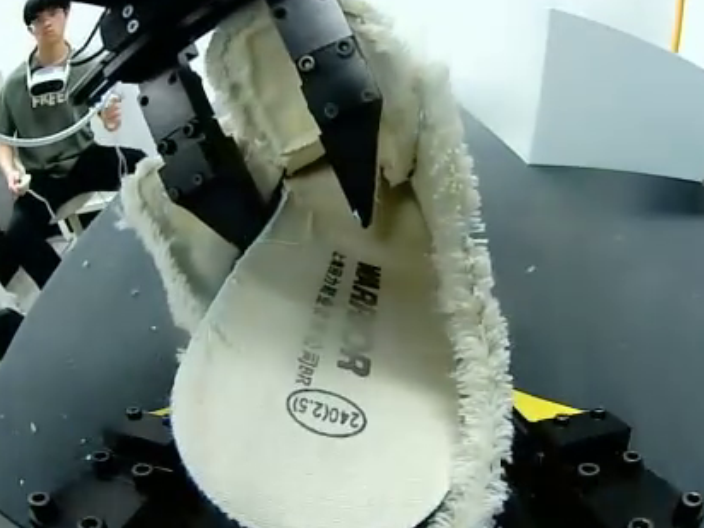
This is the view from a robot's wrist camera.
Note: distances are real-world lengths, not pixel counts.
the point at (170, 74) ↔ the point at (120, 23) distance:
0.03 m
the point at (303, 481) ↔ the point at (359, 404) distance:
0.02 m
the point at (158, 455) ↔ the point at (648, 159) distance:
0.44 m
the point at (120, 23) z distance from camera:
0.09 m
the point at (535, 387) distance from viewpoint:
0.12 m
